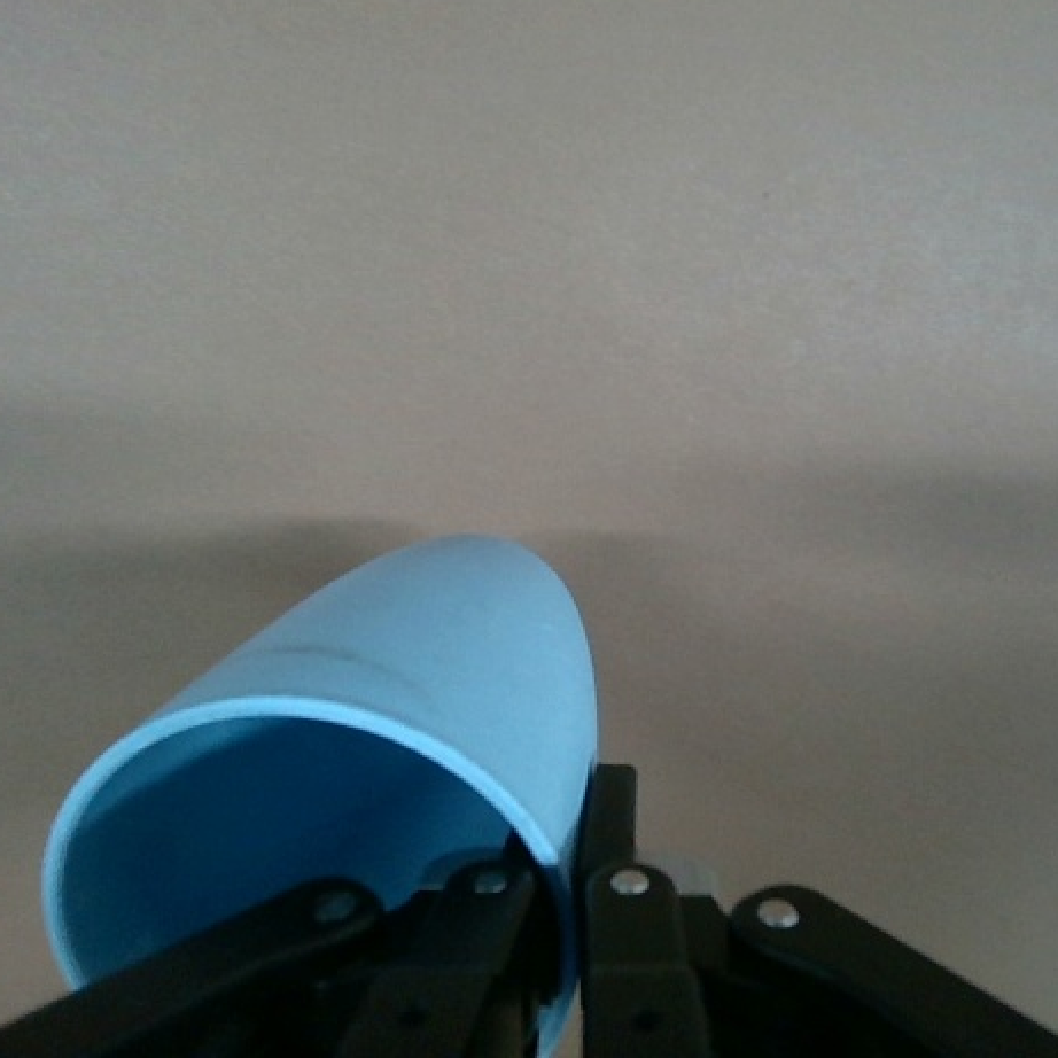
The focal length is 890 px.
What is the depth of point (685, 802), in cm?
31.5
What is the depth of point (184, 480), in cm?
26.3
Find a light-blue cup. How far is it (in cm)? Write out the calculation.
Pixel: (405, 724)
Edges: (125, 737), (581, 804)
Span in pixels = √((581 − 125)² + (804 − 737)²) = 461 px
Physical span ≈ 6.4 cm
Distance = focal length × physical span ÷ span in pixels = 890 × 6.4 ÷ 461 = 12.4 cm
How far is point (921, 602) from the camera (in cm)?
31.8
